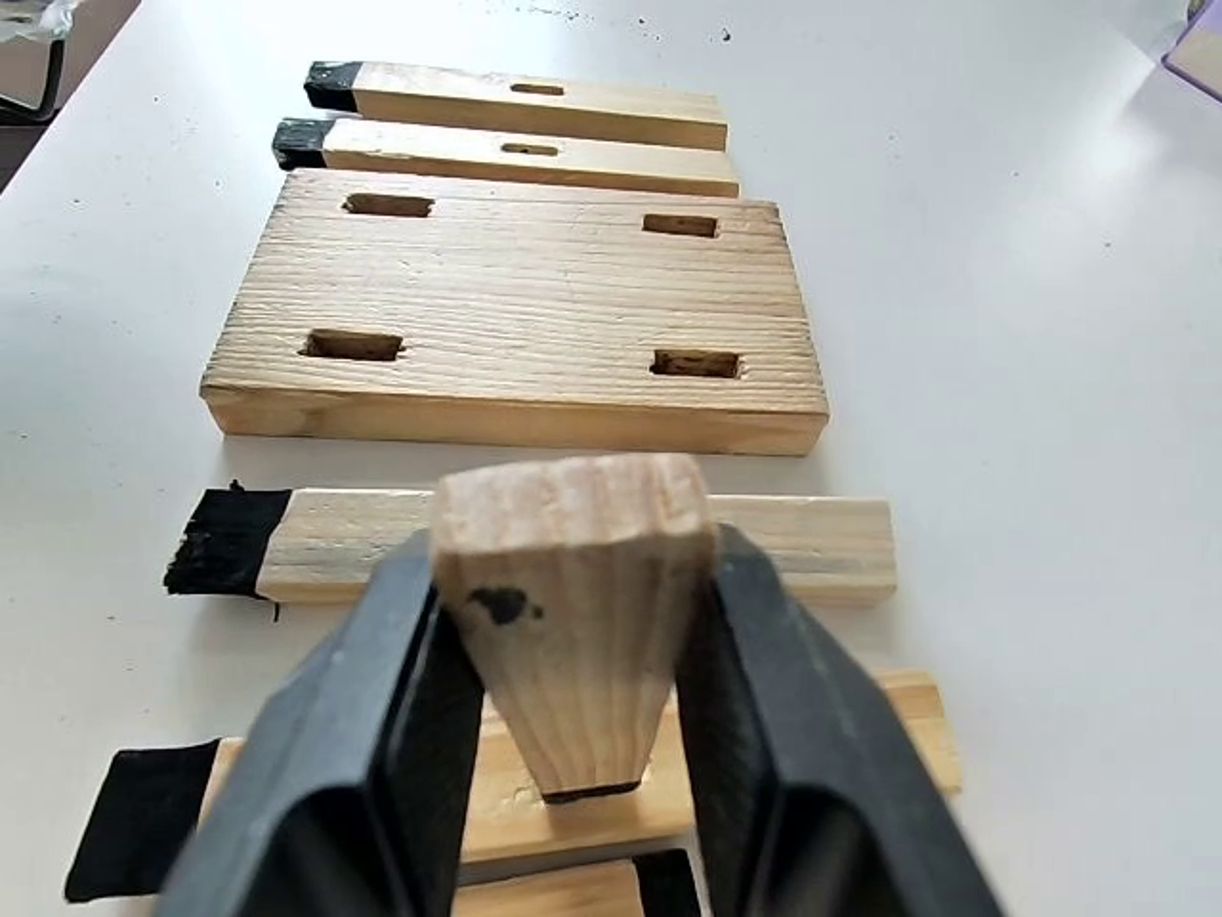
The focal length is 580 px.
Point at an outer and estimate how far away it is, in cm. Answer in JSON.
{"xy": [526, 92], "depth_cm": 31.9}
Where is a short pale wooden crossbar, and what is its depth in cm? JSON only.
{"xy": [566, 575], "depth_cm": 6.6}
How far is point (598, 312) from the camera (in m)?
0.222
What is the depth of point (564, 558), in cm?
6.4
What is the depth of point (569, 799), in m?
0.132
